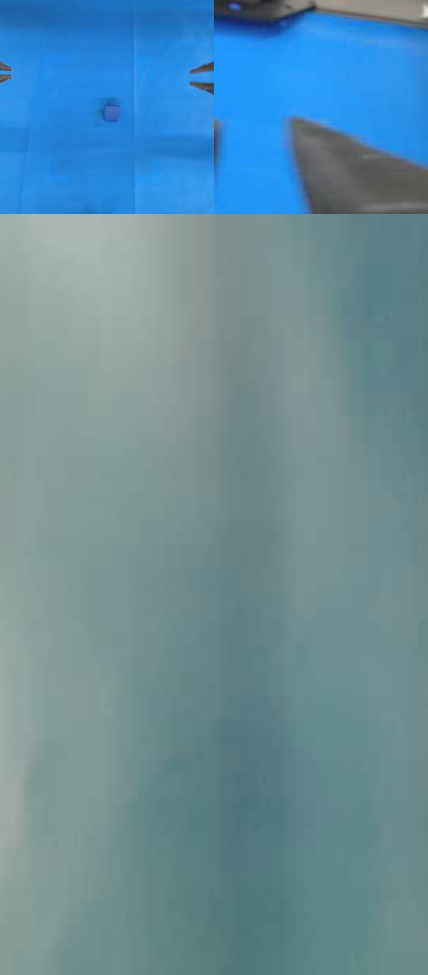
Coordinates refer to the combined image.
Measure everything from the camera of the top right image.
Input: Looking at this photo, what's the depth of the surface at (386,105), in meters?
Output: 0.688 meters.
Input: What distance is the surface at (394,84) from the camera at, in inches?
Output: 28.6 inches.
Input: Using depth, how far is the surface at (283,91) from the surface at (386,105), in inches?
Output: 4.4 inches.
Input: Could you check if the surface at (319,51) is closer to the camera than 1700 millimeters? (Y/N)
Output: Y.
